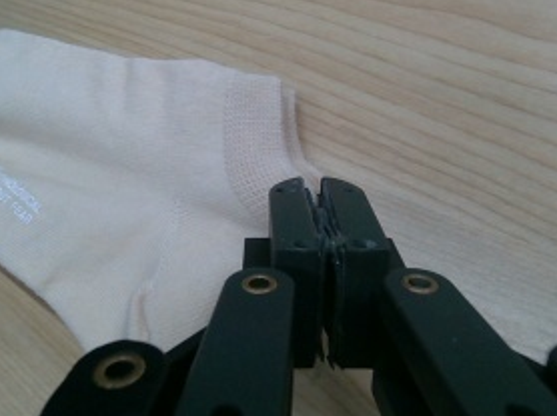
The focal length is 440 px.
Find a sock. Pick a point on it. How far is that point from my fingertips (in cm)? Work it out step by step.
Where the fingertips would meet: pixel (312, 217), depth: about 11.2 cm
Sock: pixel (97, 159), depth: about 13.4 cm
Ahead = object depth - fingertip depth = 13.4 - 11.2 = 2.2 cm
Right of the fingertips: about -6.4 cm
Down from the fingertips: about -1.7 cm
Distance = sqrt(ahead^2 + right^2 + down^2) = sqrt(2.2^2 + (-6.4)^2 + (-1.7)^2) = 7.0 cm
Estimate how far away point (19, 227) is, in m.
0.129
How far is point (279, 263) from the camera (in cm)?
7.6
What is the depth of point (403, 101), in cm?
13.5
